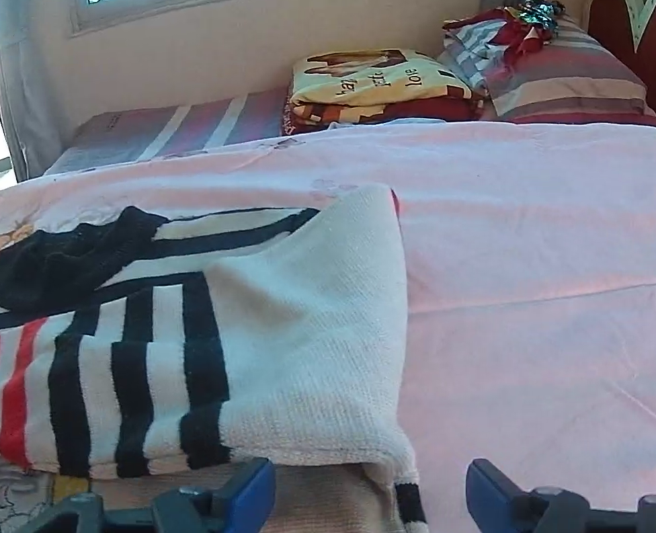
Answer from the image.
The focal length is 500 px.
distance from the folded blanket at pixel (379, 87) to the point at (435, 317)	110 centimetres
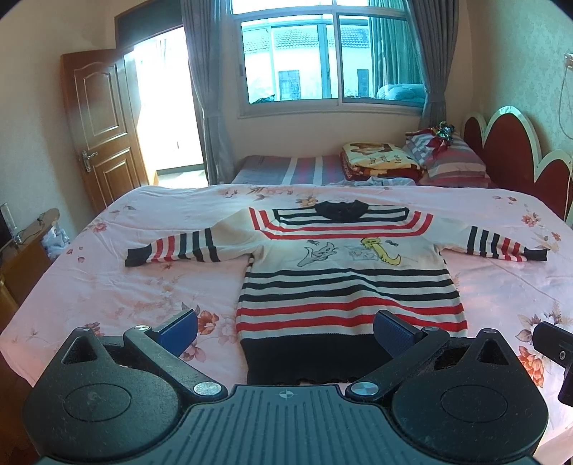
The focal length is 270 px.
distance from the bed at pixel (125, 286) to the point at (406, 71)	365 centimetres
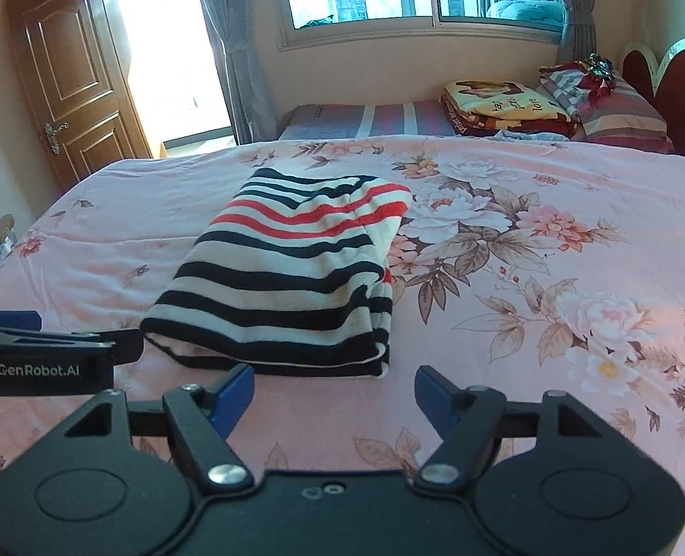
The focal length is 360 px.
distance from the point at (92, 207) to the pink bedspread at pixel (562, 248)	78 centimetres
